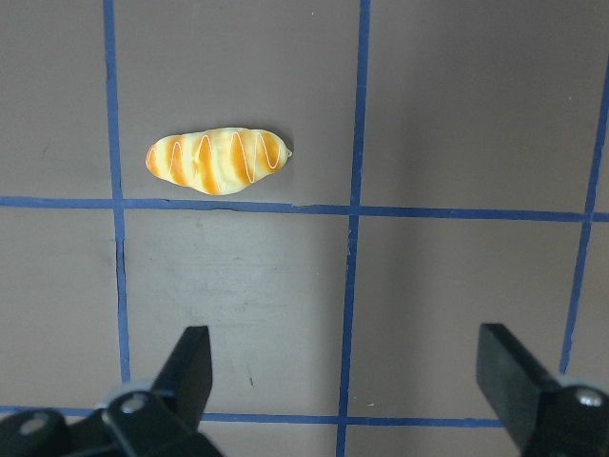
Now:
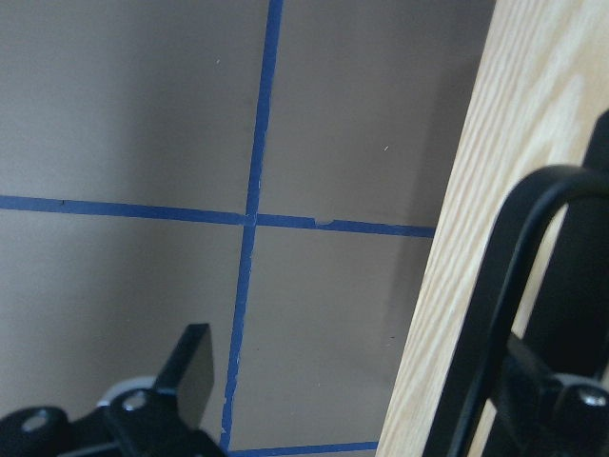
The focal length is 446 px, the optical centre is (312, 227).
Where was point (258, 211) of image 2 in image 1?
[594, 210]
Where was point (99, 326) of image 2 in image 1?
[469, 305]
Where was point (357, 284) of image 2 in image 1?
out of view
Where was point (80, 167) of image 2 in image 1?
[468, 184]
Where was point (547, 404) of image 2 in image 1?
on the gripper
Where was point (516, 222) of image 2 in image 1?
moved
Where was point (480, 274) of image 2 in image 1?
out of view
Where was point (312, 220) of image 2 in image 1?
out of view
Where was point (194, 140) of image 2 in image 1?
[549, 158]
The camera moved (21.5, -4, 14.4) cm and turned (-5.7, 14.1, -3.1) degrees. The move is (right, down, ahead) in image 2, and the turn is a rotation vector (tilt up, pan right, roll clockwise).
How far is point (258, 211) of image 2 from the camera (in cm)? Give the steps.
In image 1: (594, 210)
Lens distortion: small
With the camera's turn undone = (594, 210) rotated by (5.7, -14.1, 3.1) degrees = (462, 180)
Shift in x = 462 - 258 = 204 px
Pixels from centre = 462 - 312 = 150 px
Depth = (focal length * move right - pixels from centre * move ahead) / shift = (446 * 21.5 - 150 * 14.4) / 204 = (9589 - 2160) / 204 = 7429 / 204 = 36.4 cm
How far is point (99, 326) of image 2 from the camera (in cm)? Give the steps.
In image 1: (469, 305)
Lens distortion: small
With the camera's turn undone = (469, 305) rotated by (5.7, -14.1, 3.1) degrees = (349, 262)
Shift in x = 349 - 99 = 250 px
Pixels from centre = 349 - 312 = 37 px
Depth = (focal length * move right - pixels from centre * move ahead) / shift = (446 * 21.5 - 37 * 14.4) / 250 = (9589 - 532.8) / 250 = 9056.2 / 250 = 36.2 cm
